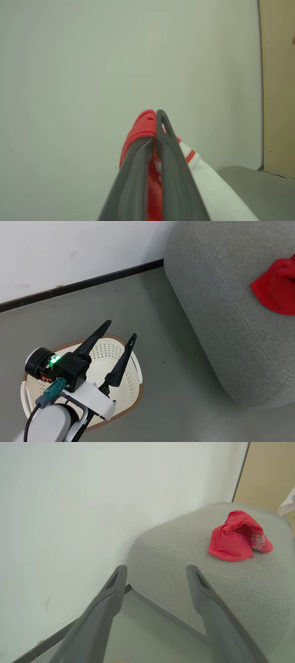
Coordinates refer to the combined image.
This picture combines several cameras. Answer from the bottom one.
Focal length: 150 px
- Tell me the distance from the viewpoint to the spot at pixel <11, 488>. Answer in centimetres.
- 32.2cm
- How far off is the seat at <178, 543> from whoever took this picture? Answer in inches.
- 20.2in
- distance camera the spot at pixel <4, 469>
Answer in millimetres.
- 300mm
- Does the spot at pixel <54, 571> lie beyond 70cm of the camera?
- no
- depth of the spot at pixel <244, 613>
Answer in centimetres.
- 36.6cm
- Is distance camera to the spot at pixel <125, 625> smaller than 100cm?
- yes
